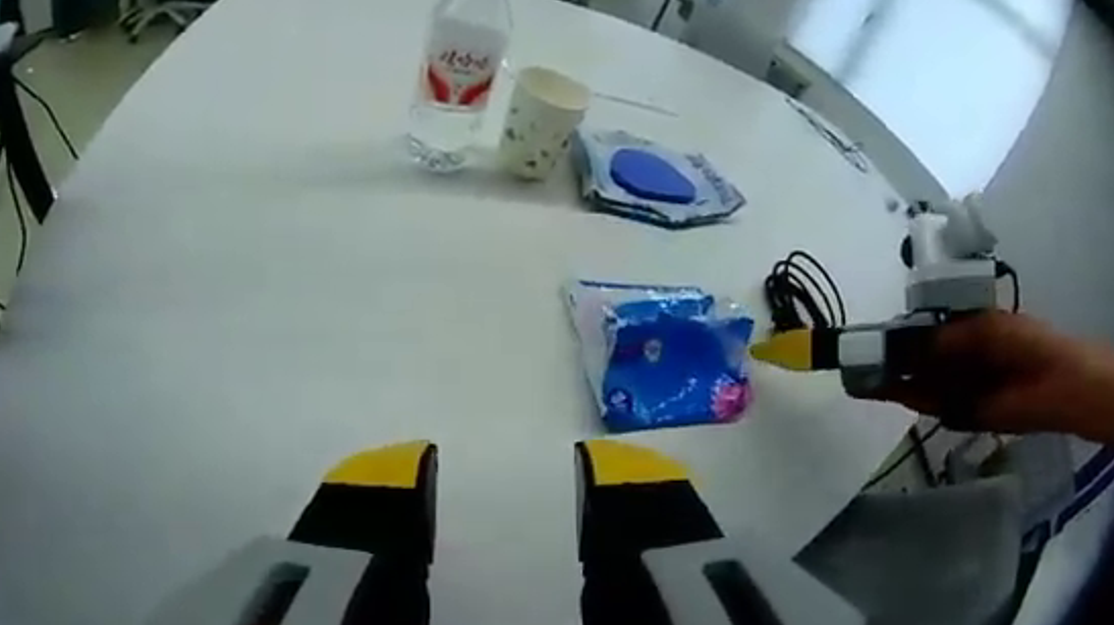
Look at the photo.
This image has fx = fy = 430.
the paper cup width, estimated (cm) ... 5.3
the small blue packet at 664,347 depth estimate (cm) ... 25.5
